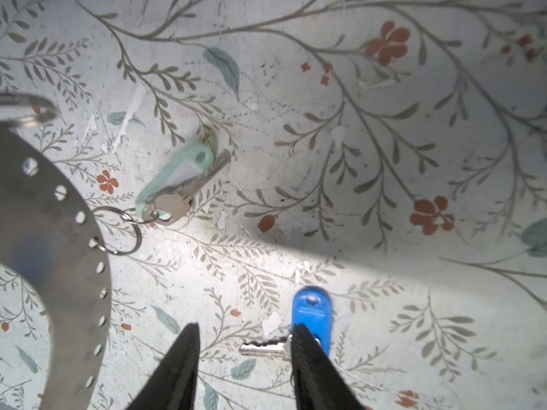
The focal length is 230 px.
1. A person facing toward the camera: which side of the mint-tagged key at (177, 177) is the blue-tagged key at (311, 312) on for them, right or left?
left
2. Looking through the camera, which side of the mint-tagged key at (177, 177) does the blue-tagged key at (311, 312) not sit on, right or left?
left
